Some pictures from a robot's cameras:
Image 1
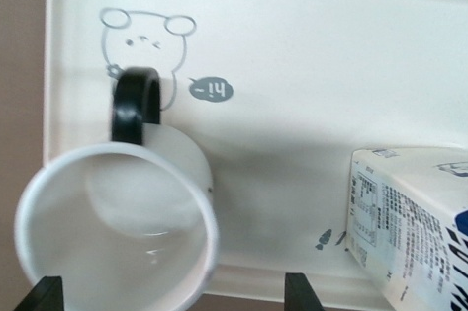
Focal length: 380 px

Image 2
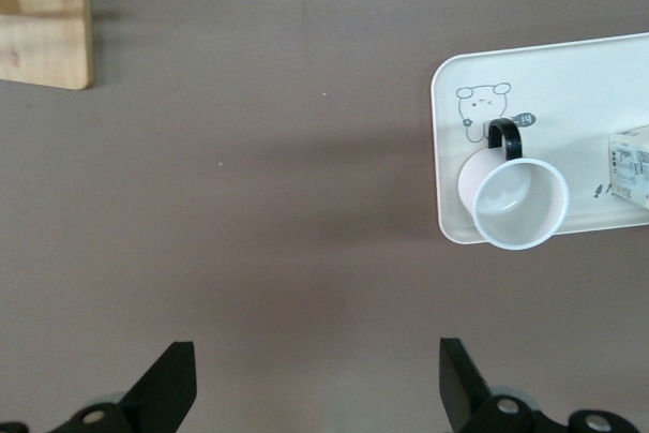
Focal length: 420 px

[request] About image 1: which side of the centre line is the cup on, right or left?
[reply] left
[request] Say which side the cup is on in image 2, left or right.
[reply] right
